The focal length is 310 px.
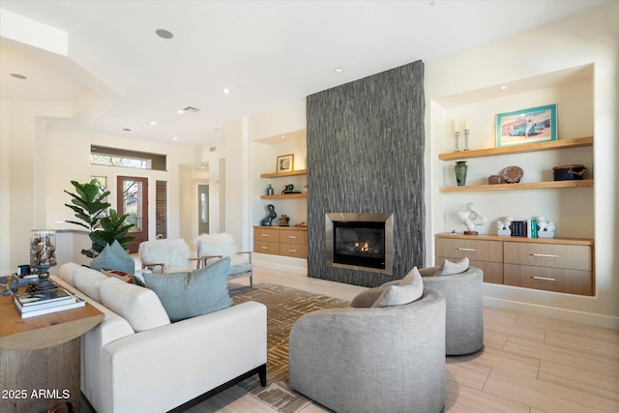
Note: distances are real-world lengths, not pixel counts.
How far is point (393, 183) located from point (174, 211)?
7529 millimetres

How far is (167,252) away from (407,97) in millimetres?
4091

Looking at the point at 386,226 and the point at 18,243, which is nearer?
the point at 386,226

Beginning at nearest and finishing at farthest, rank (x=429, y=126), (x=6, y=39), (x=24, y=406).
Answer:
1. (x=24, y=406)
2. (x=6, y=39)
3. (x=429, y=126)

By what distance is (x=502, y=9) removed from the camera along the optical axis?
3182 millimetres

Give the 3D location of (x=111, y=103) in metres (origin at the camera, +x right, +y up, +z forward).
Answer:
(-3.38, 1.77, 5.27)

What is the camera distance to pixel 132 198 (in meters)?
8.87

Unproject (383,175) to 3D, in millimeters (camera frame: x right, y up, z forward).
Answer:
(1116, 467, 4652)

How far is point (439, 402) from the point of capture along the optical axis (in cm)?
186

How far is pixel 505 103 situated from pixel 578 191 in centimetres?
144

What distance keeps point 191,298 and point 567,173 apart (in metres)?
4.17

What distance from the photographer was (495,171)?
13.9 ft

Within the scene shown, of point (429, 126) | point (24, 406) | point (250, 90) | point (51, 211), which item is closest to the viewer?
point (24, 406)

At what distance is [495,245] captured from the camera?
3855mm

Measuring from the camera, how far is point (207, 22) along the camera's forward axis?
3.36 m

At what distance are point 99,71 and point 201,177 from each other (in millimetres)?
6465

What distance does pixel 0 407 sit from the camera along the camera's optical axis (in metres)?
1.58

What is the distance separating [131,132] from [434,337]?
28.3 feet

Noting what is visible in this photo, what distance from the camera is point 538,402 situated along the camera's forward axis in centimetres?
201

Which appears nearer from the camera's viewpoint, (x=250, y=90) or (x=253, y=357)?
(x=253, y=357)

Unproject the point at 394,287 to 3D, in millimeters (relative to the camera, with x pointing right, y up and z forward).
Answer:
(498, -478, 1816)

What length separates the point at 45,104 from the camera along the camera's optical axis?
6094mm

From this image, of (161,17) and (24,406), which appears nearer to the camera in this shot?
(24,406)
